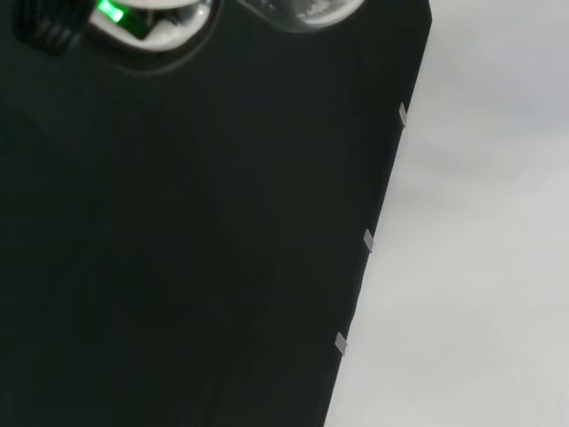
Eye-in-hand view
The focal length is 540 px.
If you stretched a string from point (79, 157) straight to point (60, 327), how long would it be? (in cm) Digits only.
10.9

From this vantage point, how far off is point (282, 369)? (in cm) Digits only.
62.8

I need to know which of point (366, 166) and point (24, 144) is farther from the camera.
point (366, 166)

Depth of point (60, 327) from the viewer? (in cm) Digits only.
34.7

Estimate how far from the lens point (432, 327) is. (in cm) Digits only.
78.1

